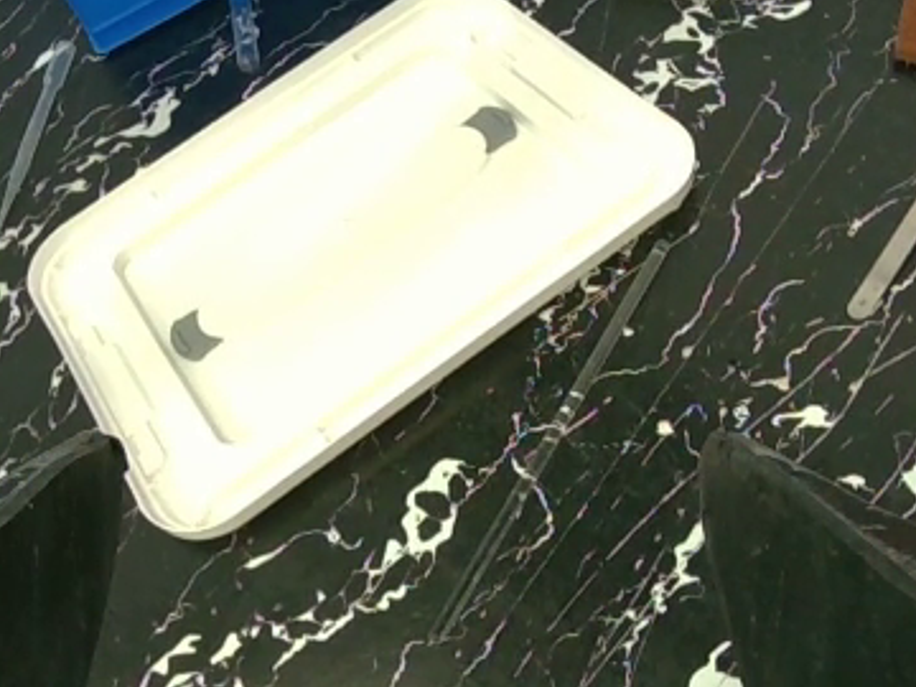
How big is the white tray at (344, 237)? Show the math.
True size: about 29.3 cm
Opposite edges: (96, 416), (583, 60)
Size in the image = sqrt((583 - 96)^2 + (416 - 60)^2) = 603 px
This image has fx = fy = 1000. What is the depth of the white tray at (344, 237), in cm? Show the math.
Depth = focal length * true size / size in the image = 1000 * 29.3 / 603 = 48.6 cm
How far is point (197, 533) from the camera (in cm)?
40.9
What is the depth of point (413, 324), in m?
0.452
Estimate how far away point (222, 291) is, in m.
0.495
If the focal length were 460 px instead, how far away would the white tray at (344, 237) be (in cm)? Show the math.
Depth = focal length * true size / size in the image = 460 * 29.3 / 603 = 22.4 cm
